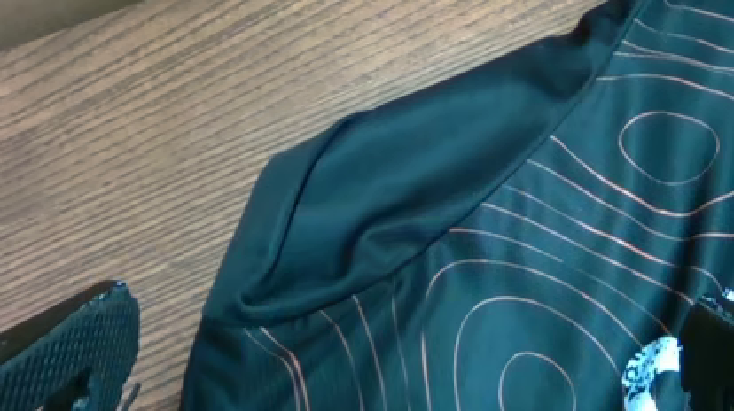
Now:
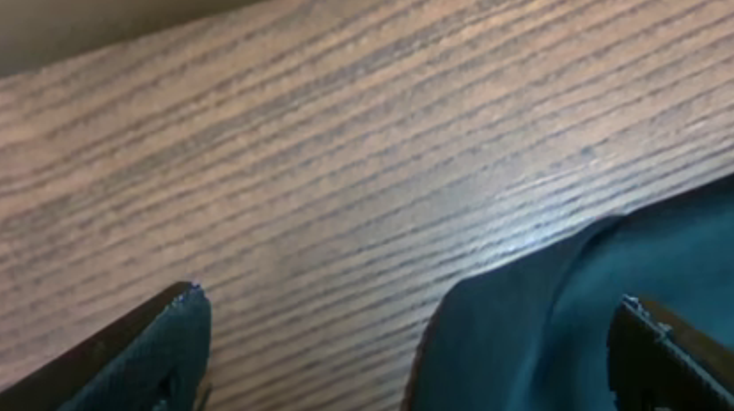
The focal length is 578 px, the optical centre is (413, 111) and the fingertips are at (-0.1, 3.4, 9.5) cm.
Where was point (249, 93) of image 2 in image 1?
[151, 55]
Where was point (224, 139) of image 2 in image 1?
[135, 85]
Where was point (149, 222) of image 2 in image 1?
[89, 138]
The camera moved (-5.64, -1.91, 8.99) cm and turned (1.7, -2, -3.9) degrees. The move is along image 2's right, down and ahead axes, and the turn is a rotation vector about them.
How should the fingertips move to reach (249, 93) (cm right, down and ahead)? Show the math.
Same point in image 1: (151, 55)
Lens distortion: small
Without the rotation = (151, 55) rotated by (-1.7, 2, 3.9) degrees = (179, 56)
Parallax in x = 179 − 249 = -70 px
Pixels from centre = 179 − 413 = -234 px
Depth = (focal length × move right − pixels from centre × move ahead) / parallax = (578 × (-5.64) − (-234) × 8.99) / (-70) = (-3259.92 − (-2103.66)) / (-70) = -1156.26 / (-70) = 16.5 cm
Right of the camera = (x − centre x) × depth / focal length = (249 − 413) × 16.5 / 578 = -4.7 cm
Down from the camera = (y − centre y) × depth / focal length = (93 − 111) × 16.5 / 578 = -0.5 cm
Offset = (right, down, depth) − fingertips = (-4.7, -0.5, 16.5) − (-0.1, 3.4, 9.5) = (-4.6, -3.9, 7.0) cm
Is that point where the fingertips would close? no
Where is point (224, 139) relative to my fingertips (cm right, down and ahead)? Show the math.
Same point in image 1: (135, 85)
Lens distortion: small
Without the rotation = (135, 85) rotated by (-1.7, 2, 3.9) degrees = (162, 85)
Parallax in x = 162 − 224 = -62 px
Pixels from centre = 162 − 413 = -251 px
Depth = (focal length × move right − pixels from centre × move ahead) / parallax = (578 × (-5.64) − (-251) × 8.99) / (-62) = (-3259.92 − (-2256.49)) / (-62) = -1003.43 / (-62) = 16.2 cm
Right of the camera = (x − centre x) × depth / focal length = (224 − 413) × 16.2 / 578 = -5.3 cm
Down from the camera = (y − centre y) × depth / focal length = (139 − 111) × 16.2 / 578 = 0.8 cm
Offset = (right, down, depth) − fingertips = (-5.3, 0.8, 16.2) − (-0.1, 3.4, 9.5) = (-5.2, -2.6, 6.7) cm
Is that point where the fingertips would close? no
